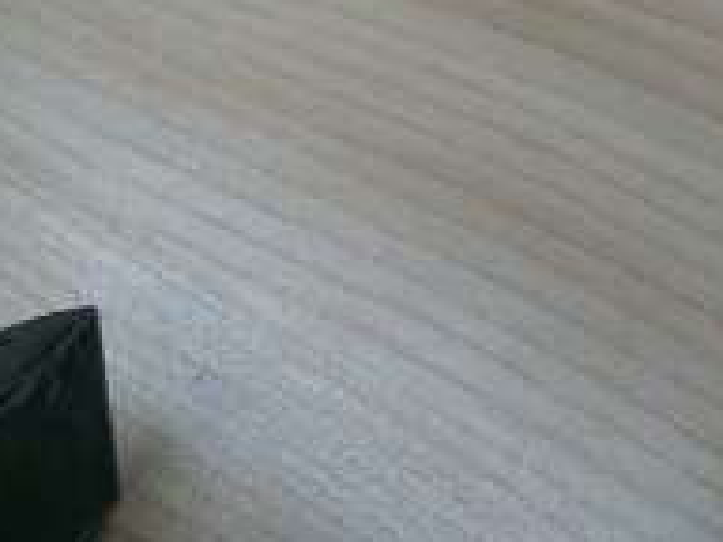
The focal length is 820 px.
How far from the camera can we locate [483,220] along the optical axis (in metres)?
0.11

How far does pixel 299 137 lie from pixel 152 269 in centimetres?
2.8

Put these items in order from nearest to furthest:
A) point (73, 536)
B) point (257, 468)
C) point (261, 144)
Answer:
point (73, 536)
point (257, 468)
point (261, 144)

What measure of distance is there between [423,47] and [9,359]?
7.9 centimetres

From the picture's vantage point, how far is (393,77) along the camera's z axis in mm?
125

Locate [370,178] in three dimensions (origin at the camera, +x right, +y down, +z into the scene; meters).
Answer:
(0.002, -0.013, 0.117)

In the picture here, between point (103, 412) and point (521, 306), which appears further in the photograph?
point (521, 306)

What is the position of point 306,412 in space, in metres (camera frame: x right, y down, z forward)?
(-0.007, 0.018, 0.103)

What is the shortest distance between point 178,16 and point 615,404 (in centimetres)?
9.0

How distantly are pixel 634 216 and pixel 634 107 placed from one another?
1.9 cm

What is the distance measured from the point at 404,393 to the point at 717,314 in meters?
0.04

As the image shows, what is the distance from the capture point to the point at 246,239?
4.46 inches

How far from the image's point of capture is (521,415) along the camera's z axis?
10.0 cm

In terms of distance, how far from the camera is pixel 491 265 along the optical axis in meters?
0.11

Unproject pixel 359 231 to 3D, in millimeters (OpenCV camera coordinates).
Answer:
(0, -5, 114)

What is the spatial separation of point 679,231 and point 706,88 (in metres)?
0.03

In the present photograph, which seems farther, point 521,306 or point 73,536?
point 521,306

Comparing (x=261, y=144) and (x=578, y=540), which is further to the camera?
(x=261, y=144)

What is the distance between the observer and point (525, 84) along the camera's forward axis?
0.12 m

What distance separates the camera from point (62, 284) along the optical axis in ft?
0.37

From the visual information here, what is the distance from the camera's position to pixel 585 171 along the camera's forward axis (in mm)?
115

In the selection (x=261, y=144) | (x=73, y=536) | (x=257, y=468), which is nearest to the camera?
(x=73, y=536)

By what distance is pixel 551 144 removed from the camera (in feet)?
0.39
